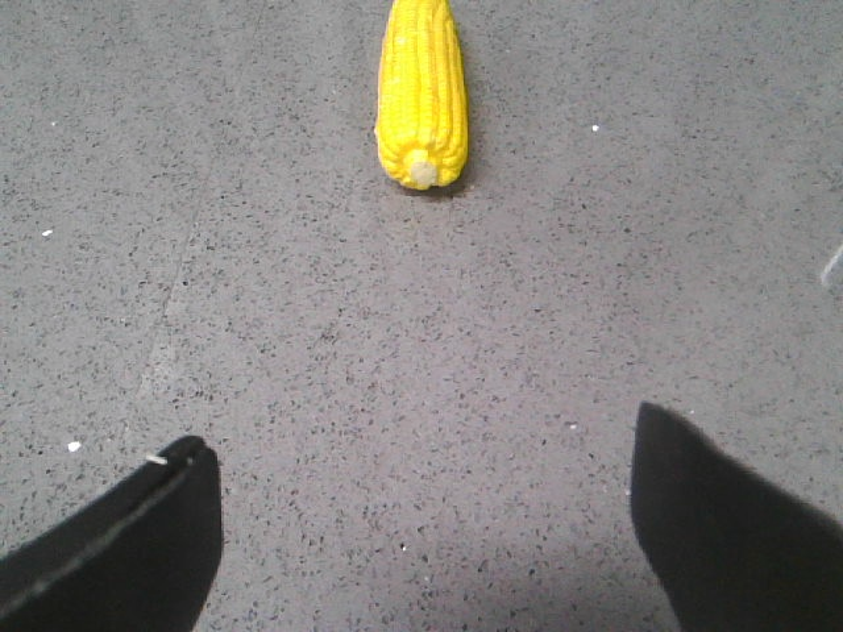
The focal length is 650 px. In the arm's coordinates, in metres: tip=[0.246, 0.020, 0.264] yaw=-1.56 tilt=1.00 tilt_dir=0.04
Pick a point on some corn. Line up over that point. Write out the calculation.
Corn: at (423, 99)
Spot straight below the gripper: below the picture
Error right in the picture ≈ -0.003 m
Error up in the picture ≈ 0.249 m
Picture right, in the arm's axes = (cos(yaw), sin(yaw)) = (cos(-1.56), sin(-1.56)) = (0.011, -1.000)
Picture up, in the arm's axes = (-sin(yaw), cos(yaw)) = (1.000, 0.011)
Move = error right · picture right + error up · picture up = -0.003 · (0.011, -1.000) + 0.249 · (1.000, 0.011) = (0.249, 0.006) m
Target = tip + move = (0.246, 0.020) + (0.249, 0.006) = (0.495, 0.026) m
Distance to move = √(0.249² + 0.006²) = 0.249 m
Lined up before the move (within 0.02 m)? 0.249 ≥ 0.02, so no
